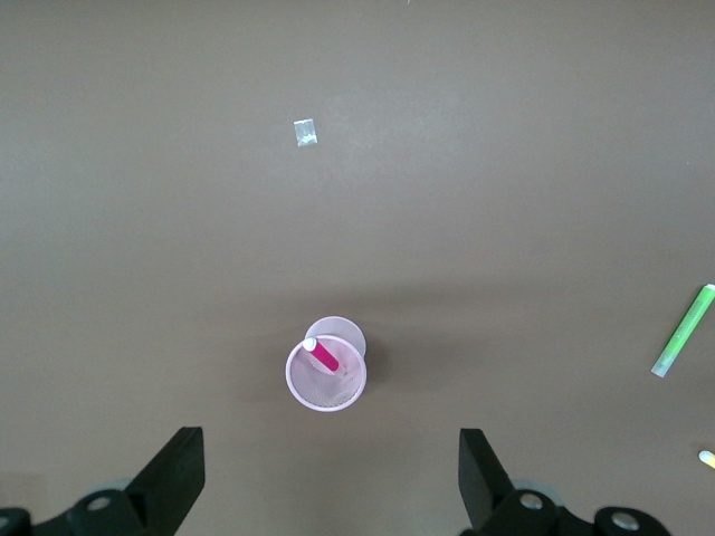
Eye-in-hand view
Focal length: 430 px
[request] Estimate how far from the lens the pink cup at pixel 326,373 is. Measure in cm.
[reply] 56.9 cm
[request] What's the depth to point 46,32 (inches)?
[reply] 20.3 in
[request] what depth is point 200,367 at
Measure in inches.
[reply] 23.2 in
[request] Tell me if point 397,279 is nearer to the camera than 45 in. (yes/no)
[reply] yes
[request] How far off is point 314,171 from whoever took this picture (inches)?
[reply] 21.0 in
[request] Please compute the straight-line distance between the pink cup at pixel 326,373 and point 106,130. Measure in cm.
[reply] 41.3 cm
